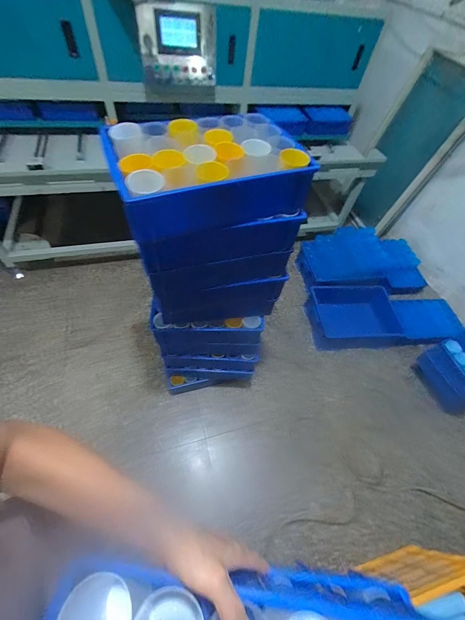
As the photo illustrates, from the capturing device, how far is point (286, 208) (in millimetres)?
614

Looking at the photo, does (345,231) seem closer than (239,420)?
No

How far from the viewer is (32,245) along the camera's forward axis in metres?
1.517

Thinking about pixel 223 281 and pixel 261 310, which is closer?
pixel 223 281

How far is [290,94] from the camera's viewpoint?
4.742ft

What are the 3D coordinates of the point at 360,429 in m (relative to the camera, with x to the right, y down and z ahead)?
(0.598, 0.557, 1.289)

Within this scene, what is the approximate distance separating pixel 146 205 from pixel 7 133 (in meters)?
1.519

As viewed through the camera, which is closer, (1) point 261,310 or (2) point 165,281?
(2) point 165,281

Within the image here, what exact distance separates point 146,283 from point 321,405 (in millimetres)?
1165

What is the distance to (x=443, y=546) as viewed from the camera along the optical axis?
105.5 cm

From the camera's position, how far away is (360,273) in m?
1.631

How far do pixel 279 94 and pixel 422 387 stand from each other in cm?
167.0

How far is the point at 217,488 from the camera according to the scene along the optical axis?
111.4 cm

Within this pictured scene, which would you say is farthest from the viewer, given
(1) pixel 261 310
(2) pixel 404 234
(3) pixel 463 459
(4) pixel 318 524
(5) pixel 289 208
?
(2) pixel 404 234

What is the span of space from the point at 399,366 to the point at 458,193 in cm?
100.2

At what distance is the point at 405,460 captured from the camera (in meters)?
1.236

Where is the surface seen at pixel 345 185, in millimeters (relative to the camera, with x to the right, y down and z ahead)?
(792, -873, 1929)

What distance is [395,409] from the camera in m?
1.348

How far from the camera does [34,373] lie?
1277 mm

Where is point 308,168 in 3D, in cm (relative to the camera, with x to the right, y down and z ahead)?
(15.2, -28.4, 55.3)

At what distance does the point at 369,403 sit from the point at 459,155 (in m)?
1.365

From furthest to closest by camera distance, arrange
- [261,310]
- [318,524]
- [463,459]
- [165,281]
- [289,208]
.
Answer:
[463,459], [318,524], [261,310], [165,281], [289,208]

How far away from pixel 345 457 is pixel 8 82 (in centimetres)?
211.8
